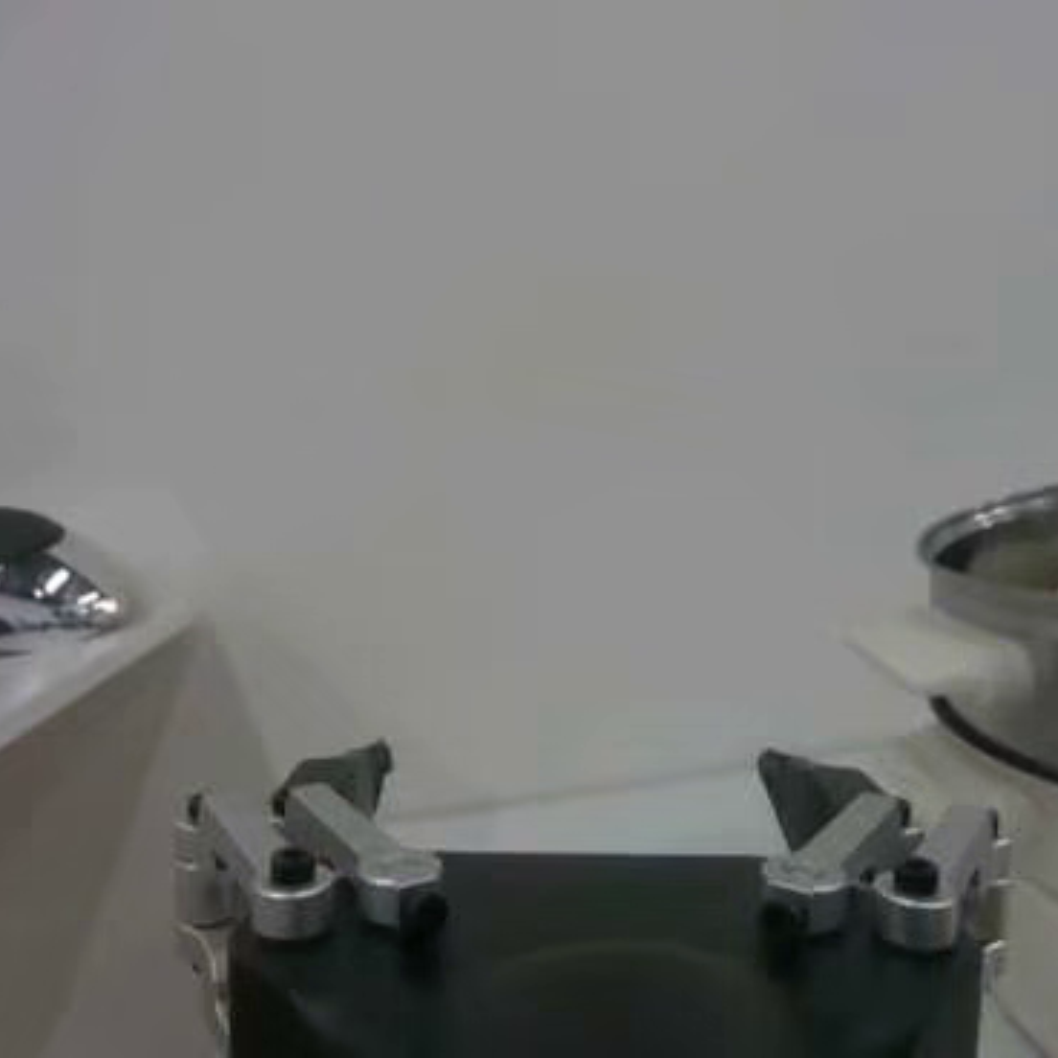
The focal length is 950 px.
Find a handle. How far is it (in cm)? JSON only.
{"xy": [955, 662], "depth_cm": 36.9}
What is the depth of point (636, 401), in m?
0.710
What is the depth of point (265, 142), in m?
0.697
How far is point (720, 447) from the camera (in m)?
0.713
